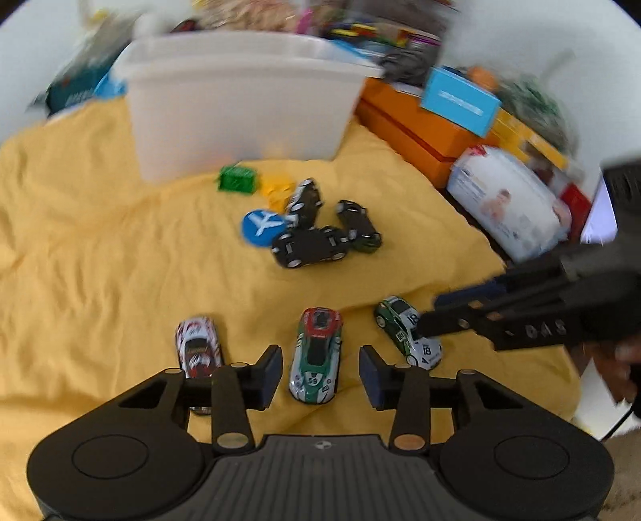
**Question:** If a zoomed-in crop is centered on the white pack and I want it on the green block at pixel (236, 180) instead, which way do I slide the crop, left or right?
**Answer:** left

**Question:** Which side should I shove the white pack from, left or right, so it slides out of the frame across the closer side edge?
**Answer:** left

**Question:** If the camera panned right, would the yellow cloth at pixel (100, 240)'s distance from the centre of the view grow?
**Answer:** yes

